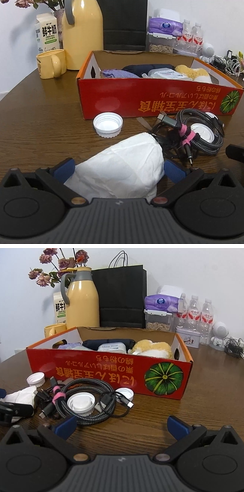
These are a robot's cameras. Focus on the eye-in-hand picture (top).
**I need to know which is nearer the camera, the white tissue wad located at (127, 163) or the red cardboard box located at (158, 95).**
The white tissue wad.

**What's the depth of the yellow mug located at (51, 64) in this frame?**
13.7 inches.

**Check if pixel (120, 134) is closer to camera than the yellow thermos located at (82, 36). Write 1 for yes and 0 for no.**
1

